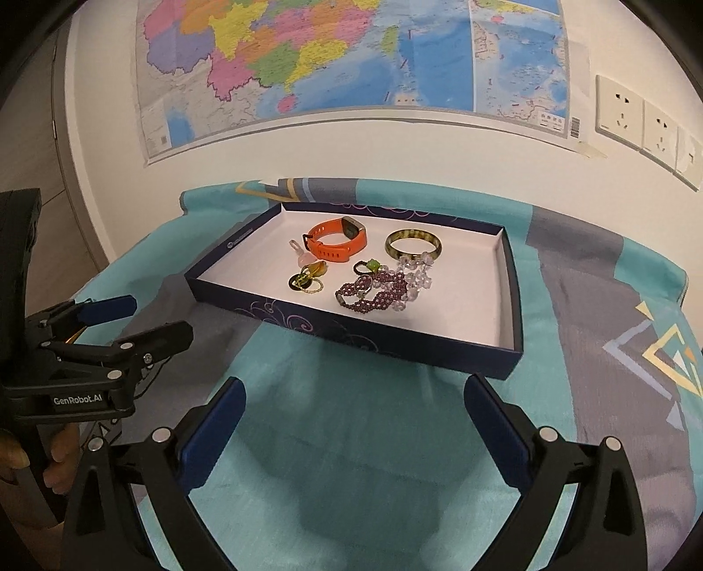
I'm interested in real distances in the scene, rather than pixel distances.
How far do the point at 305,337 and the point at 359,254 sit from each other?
11.9 centimetres

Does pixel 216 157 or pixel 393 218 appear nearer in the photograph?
pixel 393 218

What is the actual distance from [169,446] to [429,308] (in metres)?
0.201

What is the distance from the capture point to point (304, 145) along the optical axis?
370 millimetres

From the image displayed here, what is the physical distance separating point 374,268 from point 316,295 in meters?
0.060

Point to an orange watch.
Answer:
[336, 242]

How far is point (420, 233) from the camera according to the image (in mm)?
298

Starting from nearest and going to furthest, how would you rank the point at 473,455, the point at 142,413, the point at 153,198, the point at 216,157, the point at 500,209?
the point at 473,455 → the point at 142,413 → the point at 500,209 → the point at 216,157 → the point at 153,198

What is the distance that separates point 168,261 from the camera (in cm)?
32.2

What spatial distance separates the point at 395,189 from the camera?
0.352 metres

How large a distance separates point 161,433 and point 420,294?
212 millimetres

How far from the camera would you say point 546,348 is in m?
0.173

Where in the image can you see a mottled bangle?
[413,246]

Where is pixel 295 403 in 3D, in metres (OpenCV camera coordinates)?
(-0.037, 0.064, 0.162)

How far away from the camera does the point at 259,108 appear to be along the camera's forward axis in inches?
13.58

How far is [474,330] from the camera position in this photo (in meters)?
0.196

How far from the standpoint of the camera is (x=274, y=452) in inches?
5.37

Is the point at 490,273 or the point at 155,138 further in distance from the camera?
the point at 155,138

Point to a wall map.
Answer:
[352, 57]

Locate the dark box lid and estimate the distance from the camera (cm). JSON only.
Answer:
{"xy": [396, 347], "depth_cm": 17.5}

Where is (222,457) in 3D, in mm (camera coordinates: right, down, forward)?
(-80, 95, 131)
